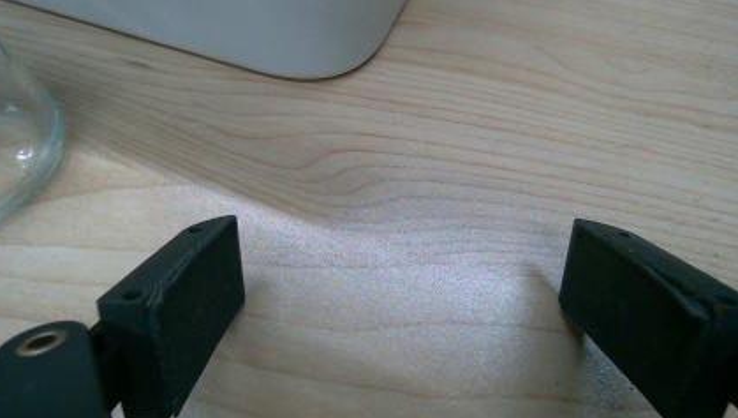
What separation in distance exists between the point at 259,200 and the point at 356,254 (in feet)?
0.109

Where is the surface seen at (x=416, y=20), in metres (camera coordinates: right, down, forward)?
(0.019, -0.075, 0.152)

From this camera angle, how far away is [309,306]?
9.8 cm

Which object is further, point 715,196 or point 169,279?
point 715,196

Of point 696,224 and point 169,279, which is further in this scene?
point 696,224

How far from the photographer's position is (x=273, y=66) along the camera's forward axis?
0.129 m

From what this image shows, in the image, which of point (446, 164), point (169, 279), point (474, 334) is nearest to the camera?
point (169, 279)

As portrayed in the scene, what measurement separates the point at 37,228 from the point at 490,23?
0.169 meters

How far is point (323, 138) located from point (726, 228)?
12.1 centimetres

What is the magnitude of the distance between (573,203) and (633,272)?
5.0cm

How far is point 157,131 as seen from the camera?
12.5 cm

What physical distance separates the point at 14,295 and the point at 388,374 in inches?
3.86

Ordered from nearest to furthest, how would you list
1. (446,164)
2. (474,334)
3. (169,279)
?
(169,279), (474,334), (446,164)

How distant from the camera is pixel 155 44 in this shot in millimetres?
145

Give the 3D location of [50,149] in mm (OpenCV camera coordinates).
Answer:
(-102, -19, 121)

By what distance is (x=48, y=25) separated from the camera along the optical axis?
0.493 ft

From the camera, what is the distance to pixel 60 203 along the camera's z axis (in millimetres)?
111

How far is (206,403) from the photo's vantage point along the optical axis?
0.285 ft

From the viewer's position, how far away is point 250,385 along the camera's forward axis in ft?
0.291

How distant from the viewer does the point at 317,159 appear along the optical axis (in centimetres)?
11.9

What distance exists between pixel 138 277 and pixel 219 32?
0.094 m

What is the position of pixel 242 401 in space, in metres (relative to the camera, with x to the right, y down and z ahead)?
(-0.029, 0.044, 0.087)

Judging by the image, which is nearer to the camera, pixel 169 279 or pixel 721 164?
pixel 169 279
